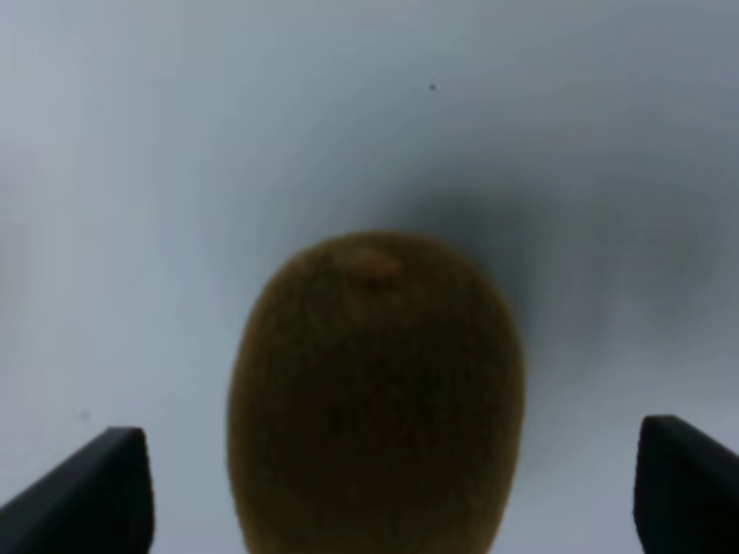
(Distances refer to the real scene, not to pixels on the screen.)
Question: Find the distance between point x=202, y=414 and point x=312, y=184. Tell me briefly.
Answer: Estimated: 7 cm.

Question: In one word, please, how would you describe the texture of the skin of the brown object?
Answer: Fuzzy

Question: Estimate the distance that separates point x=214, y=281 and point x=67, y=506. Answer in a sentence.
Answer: That's roughly 7 cm.

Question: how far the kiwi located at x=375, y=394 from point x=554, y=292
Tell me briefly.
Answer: About 5 cm.

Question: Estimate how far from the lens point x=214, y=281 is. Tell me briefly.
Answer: 16 cm or so.

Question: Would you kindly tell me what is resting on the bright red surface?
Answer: The surface is pale bluish-grey, not red; a kiwi rests on it.

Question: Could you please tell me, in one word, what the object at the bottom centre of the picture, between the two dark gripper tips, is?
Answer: Kiwi

